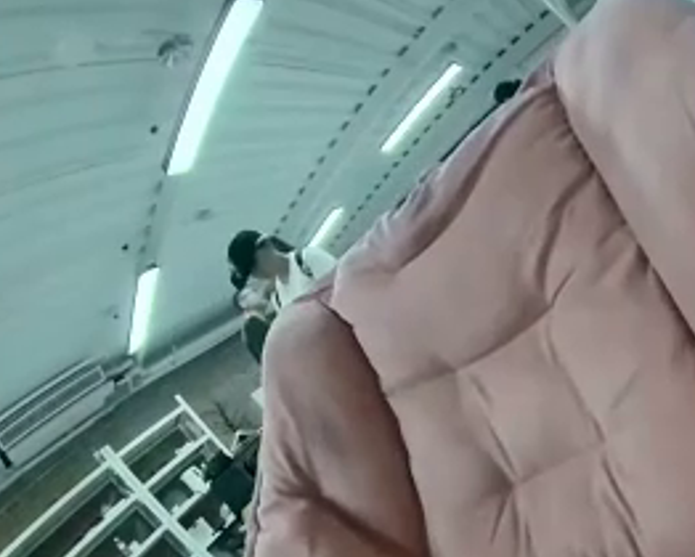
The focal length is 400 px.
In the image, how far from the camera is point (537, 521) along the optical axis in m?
0.29

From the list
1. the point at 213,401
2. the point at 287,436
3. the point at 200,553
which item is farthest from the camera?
the point at 213,401

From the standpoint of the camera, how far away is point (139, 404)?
15.185 feet

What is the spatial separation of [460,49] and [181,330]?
14.791 feet

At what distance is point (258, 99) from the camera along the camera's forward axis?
341.3cm

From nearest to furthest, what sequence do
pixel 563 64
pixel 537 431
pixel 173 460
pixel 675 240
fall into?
1. pixel 675 240
2. pixel 537 431
3. pixel 563 64
4. pixel 173 460

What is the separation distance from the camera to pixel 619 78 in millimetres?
277

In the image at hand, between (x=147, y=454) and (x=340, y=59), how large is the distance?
14.431ft

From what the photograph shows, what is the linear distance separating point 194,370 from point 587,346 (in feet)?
17.53

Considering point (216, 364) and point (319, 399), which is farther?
point (216, 364)

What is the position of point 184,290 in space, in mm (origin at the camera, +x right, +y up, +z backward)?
(-1923, -79, -4963)

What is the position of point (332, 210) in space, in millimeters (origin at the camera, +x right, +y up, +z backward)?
(-177, 788, -4997)

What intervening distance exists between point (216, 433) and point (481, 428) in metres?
4.83

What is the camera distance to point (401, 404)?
0.46 metres

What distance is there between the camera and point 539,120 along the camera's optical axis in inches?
15.20

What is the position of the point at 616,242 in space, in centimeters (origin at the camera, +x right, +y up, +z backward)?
(22.5, 4.5, -30.4)

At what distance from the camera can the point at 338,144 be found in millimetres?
4839

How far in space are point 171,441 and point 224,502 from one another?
119.5 centimetres

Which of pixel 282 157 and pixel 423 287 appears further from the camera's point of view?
pixel 282 157

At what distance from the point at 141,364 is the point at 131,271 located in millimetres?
1381

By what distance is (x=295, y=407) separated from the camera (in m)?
0.49

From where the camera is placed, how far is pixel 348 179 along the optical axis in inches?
194.08
